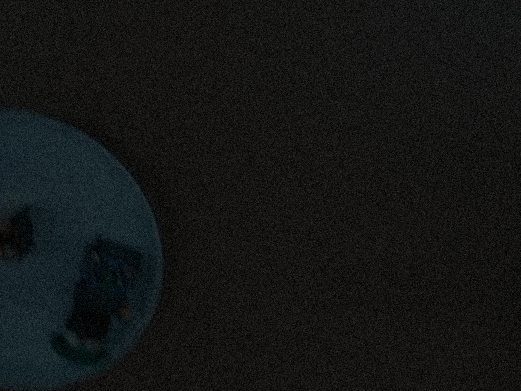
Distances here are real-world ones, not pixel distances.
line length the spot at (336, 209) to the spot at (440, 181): 3 inches
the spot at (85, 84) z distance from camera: 15 inches
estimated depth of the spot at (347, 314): 17 inches
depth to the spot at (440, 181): 16 inches
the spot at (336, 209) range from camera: 16 inches
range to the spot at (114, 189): 15 inches
